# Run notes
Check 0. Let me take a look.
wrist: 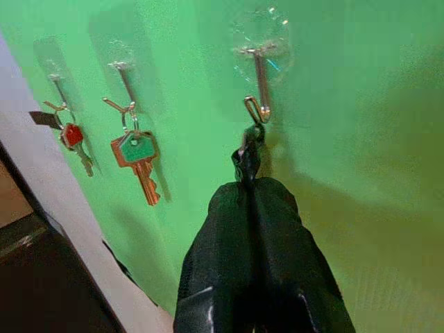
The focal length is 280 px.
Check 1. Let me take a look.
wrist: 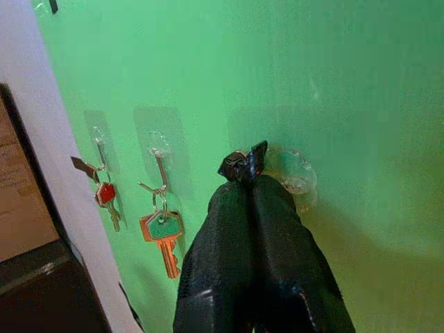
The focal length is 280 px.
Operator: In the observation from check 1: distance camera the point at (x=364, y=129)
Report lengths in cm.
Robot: Roughly 7.2cm.
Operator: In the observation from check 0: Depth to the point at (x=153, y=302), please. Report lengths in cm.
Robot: Roughly 37.4cm.
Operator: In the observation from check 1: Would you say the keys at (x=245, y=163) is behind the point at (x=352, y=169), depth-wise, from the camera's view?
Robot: Yes.
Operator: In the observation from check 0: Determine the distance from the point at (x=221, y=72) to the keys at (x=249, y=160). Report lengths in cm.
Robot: Looks like 3.5cm.
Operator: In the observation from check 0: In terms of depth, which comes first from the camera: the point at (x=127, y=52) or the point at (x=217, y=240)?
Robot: The point at (x=217, y=240) is the nearer one.
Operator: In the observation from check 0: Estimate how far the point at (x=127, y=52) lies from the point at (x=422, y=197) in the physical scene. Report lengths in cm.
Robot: Best guess: 13.6cm.
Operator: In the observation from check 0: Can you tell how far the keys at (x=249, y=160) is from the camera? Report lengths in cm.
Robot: It's roughly 9.8cm from the lens.
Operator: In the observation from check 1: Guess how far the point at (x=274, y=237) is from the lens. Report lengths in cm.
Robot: Estimated at 6.8cm.
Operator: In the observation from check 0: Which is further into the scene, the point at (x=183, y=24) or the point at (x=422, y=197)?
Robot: Probably the point at (x=183, y=24).
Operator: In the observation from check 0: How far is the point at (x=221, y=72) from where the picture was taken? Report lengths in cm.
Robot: Maybe 10.5cm.
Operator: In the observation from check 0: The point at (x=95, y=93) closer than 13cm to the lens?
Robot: No.
